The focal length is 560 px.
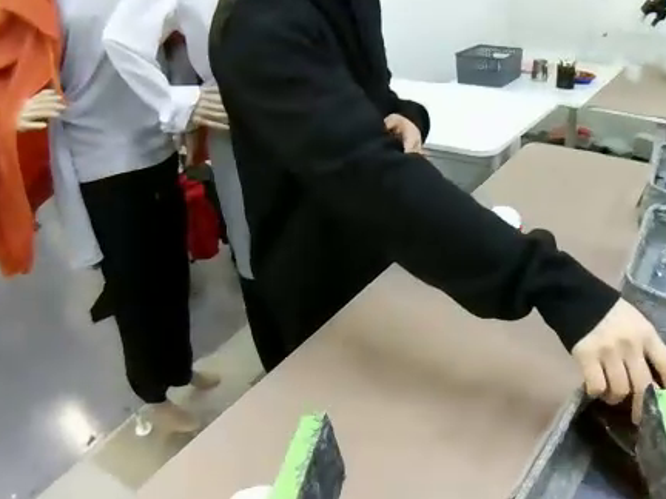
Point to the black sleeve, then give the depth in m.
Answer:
(401, 221), 0.557 m

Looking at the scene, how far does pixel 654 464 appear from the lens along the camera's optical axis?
105 mm

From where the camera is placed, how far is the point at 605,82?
2129mm

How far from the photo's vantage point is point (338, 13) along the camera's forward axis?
71.7 cm

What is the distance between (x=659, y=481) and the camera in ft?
0.328

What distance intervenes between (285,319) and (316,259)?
0.439 ft

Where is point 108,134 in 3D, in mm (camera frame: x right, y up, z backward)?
(-497, 253, -1153)

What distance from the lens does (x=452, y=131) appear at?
139.9 centimetres

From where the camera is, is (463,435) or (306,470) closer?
(306,470)

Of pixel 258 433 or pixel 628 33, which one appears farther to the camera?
pixel 628 33

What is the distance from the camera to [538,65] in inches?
86.03

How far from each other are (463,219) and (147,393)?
50.12 inches

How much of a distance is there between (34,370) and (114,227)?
1.281 metres

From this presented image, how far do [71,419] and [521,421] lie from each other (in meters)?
1.822

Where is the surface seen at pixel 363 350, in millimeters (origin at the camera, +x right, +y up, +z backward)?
(36, -125, -685)

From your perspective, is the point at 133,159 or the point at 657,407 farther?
the point at 133,159

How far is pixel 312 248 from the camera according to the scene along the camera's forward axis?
2.865 ft

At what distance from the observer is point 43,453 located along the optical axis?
1.722 metres
